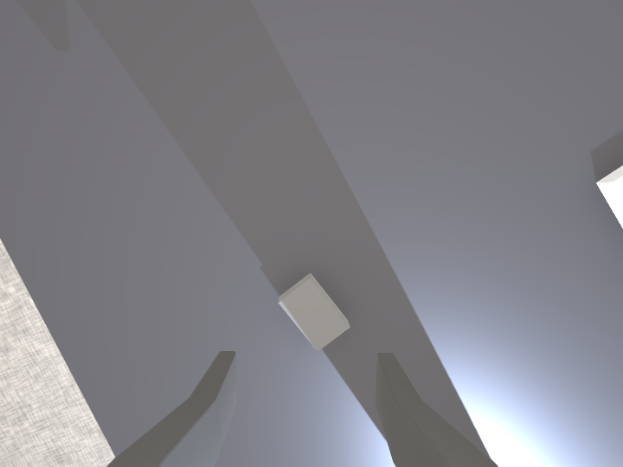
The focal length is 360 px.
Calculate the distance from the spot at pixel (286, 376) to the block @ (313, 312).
~0.055 m
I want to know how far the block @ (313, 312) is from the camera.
Looks like 0.227 m.
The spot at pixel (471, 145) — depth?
That's 0.231 m.
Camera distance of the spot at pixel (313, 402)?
The spot at pixel (313, 402) sits about 0.249 m away.
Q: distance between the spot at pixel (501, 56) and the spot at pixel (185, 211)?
I get 0.220 m.
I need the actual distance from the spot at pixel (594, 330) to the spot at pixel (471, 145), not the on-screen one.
~0.151 m
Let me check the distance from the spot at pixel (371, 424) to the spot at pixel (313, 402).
Just about 0.043 m.
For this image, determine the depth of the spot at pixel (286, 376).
The depth is 0.246 m.
